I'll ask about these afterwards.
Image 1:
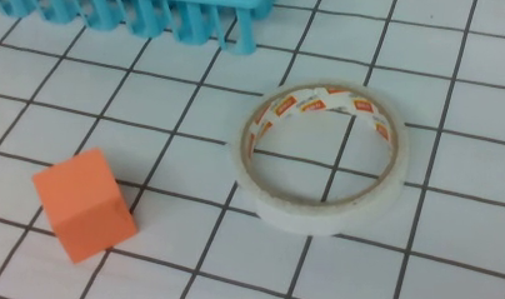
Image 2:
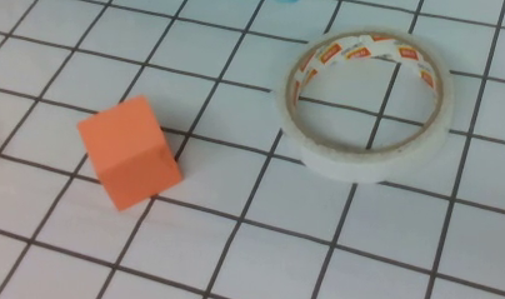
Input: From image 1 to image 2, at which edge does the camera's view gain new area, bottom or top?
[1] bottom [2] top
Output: 1
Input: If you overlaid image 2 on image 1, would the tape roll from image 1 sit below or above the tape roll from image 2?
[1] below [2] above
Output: 1
